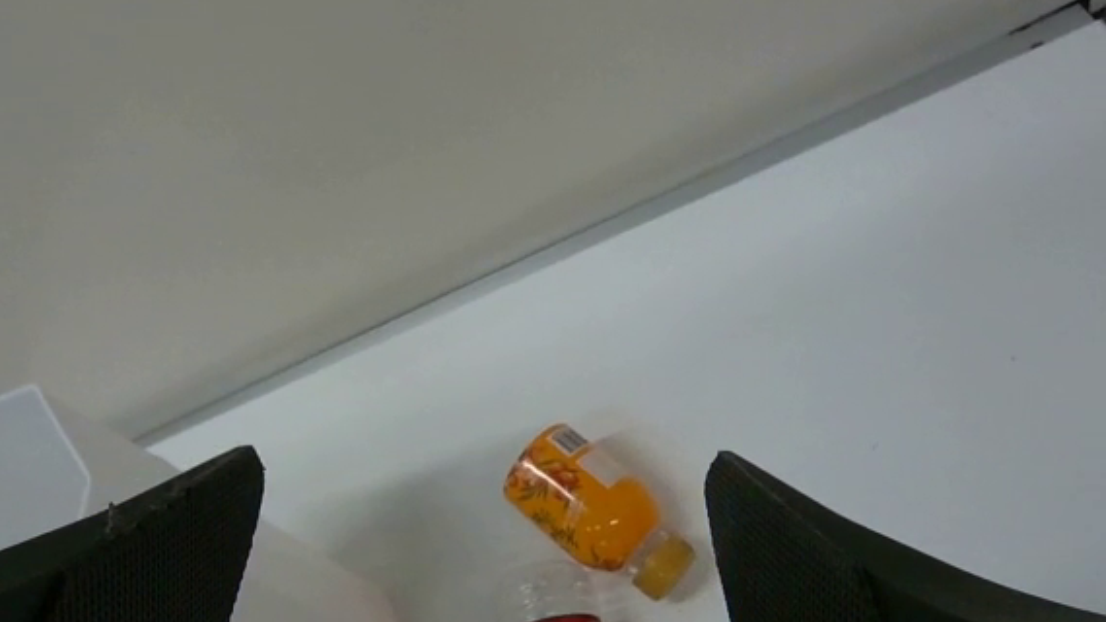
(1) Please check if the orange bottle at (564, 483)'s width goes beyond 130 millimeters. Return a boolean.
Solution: False
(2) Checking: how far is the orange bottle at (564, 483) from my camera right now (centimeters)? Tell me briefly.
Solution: The z-distance from the camera to the orange bottle at (564, 483) is 45.7 centimeters.
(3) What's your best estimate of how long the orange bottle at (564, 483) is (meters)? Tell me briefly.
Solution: At its longest, the orange bottle at (564, 483) measures roughly 0.119 meters.
